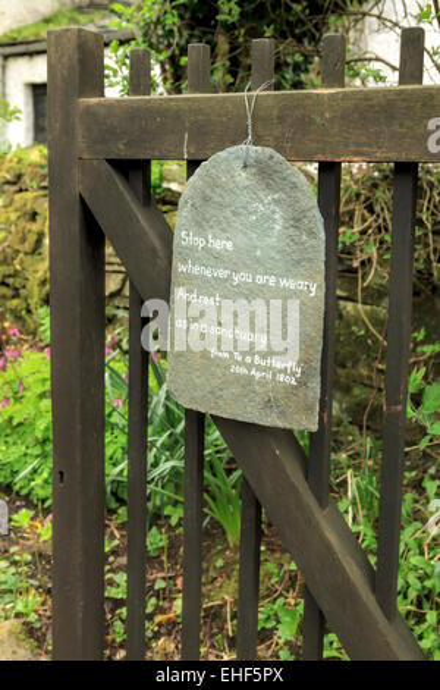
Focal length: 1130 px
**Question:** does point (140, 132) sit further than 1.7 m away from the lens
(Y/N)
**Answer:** N

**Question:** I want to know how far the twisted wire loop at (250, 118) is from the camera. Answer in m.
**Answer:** 1.134

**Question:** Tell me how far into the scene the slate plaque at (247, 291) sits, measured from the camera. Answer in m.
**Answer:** 1.160

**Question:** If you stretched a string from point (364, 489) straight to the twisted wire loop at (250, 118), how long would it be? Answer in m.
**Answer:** 0.736

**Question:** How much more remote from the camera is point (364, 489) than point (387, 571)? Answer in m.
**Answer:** 0.535

